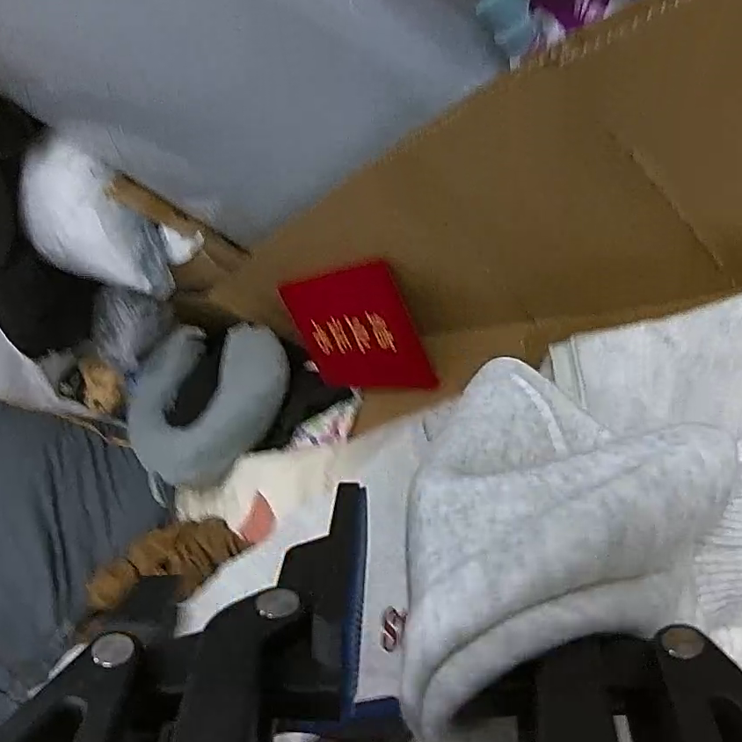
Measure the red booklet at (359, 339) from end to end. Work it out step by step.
Physical size ≈ 14.8 cm
Endpoints: (330, 272), (380, 387)
Size in pixels = √((380 - 330)² + (387 - 272)²) = 125 px
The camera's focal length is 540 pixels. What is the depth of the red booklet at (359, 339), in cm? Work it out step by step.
Depth = focal length × physical size / size in pixels = 540 × 14.8 / 125 = 63.9 cm
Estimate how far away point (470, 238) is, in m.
0.449
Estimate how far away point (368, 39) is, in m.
0.372
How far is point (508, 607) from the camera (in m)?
0.075
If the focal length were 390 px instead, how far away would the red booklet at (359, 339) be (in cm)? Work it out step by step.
Depth = focal length × physical size / size in pixels = 390 × 14.8 / 125 = 46.2 cm
